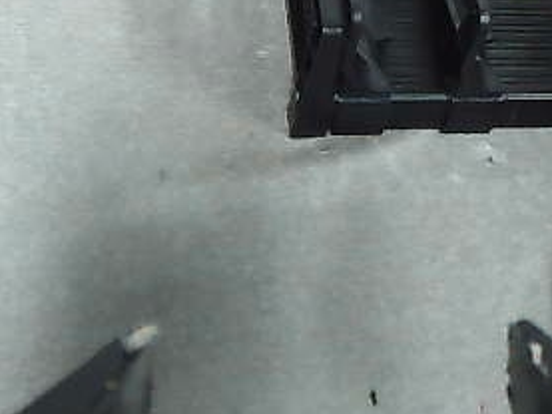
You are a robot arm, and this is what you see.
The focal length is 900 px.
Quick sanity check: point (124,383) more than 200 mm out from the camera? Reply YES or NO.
NO.
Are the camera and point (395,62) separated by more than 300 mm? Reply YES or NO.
YES.
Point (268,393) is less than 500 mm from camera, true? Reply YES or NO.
YES.
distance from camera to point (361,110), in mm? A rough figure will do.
382 mm.
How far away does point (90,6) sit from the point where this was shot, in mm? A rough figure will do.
408 mm.
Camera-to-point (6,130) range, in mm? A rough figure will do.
377 mm.
